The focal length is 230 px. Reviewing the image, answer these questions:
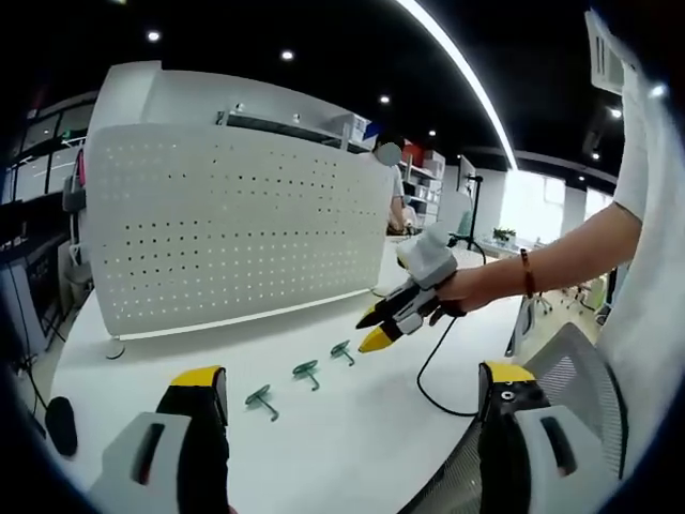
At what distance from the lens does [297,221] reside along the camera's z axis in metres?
0.448

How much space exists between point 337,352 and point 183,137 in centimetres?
45.3

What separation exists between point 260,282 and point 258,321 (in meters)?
0.084

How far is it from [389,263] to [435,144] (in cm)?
483.6

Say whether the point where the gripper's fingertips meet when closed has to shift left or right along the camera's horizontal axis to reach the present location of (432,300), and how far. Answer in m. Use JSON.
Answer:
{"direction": "right", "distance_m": 0.113}

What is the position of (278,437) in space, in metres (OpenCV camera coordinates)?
(-0.080, 0.202, 0.195)

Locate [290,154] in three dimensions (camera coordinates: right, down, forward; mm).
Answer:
(-110, -207, 391)

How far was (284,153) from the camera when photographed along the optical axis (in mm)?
381

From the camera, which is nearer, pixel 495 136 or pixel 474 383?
pixel 474 383

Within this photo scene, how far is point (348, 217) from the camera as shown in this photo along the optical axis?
1.770ft

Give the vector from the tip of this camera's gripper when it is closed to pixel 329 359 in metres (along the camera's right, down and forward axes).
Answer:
(-0.029, 0.113, 0.233)

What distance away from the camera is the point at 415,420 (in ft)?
0.787

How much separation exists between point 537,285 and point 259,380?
405 millimetres

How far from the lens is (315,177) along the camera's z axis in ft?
1.459

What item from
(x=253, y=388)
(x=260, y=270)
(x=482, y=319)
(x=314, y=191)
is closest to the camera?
(x=253, y=388)

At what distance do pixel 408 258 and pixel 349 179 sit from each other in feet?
0.959

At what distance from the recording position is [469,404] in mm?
260

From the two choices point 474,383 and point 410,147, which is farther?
point 410,147

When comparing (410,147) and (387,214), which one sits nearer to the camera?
(387,214)

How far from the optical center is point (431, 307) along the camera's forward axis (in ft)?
0.910

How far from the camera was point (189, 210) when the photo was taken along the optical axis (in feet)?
0.980

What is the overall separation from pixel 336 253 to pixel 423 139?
16.279ft

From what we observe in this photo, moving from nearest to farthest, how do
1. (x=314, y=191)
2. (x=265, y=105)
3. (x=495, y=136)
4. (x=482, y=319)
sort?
(x=314, y=191)
(x=482, y=319)
(x=265, y=105)
(x=495, y=136)

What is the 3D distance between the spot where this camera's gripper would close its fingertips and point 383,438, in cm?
19.1

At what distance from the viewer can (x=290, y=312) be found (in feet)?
1.620

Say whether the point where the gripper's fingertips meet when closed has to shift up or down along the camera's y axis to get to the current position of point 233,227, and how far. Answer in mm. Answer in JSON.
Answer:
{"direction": "up", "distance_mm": 112}

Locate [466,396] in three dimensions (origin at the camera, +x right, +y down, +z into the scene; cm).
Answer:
(18.8, 21.3, 27.8)
